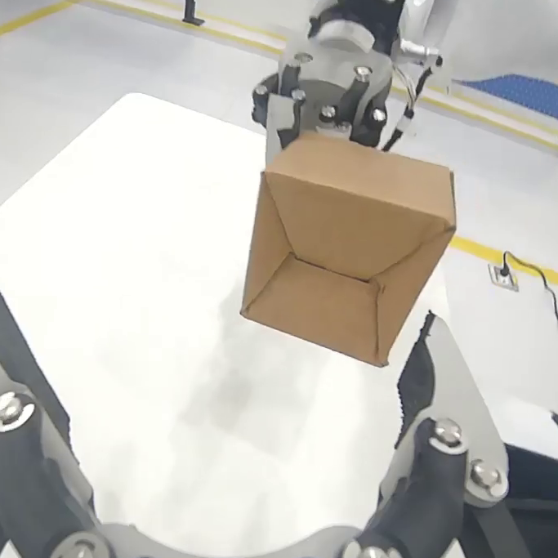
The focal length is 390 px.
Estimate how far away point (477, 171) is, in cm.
219.5
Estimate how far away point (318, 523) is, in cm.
32.9
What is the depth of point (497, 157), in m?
2.36
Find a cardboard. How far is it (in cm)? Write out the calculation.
Location: (353, 228)
Endpoints: (254, 223), (431, 271)
Size in pixels = sqrt((431 - 254)**2 + (271 - 223)**2) = 183 px
Real size ~ 7.8 cm
Distance = focal length * real size / size in pixels = 390 * 7.8 / 183 = 16.6 cm
